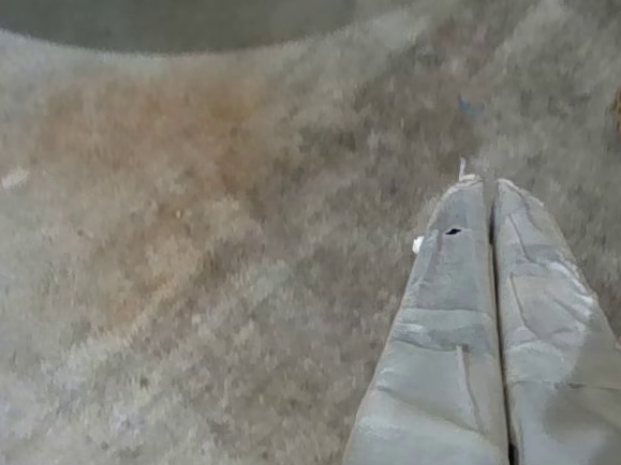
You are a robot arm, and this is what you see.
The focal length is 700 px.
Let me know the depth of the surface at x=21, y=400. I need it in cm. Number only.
70.4
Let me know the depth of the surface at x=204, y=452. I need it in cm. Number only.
66.4
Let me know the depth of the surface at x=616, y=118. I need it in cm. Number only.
69.3
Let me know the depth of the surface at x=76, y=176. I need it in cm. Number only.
76.5
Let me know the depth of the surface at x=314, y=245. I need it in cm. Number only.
70.5
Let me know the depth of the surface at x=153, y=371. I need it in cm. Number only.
69.3
